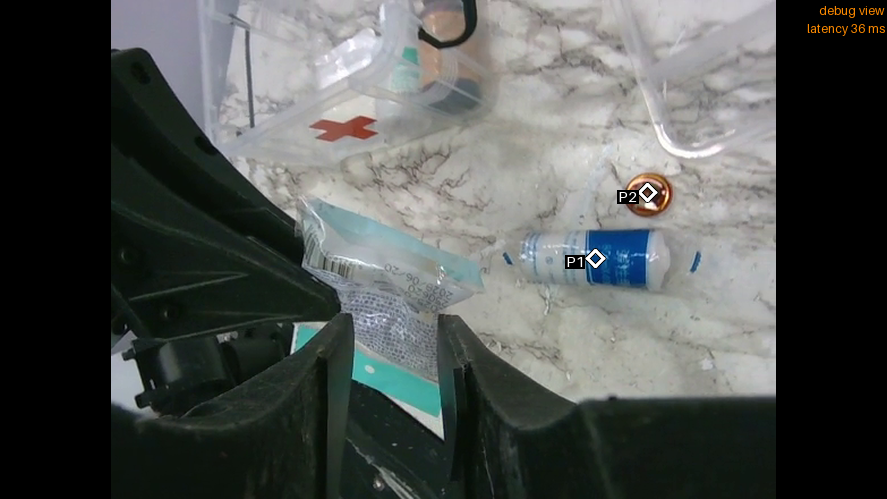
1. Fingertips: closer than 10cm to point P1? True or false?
false
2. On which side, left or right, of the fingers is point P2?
Right, that's it.
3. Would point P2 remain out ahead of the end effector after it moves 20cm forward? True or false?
false
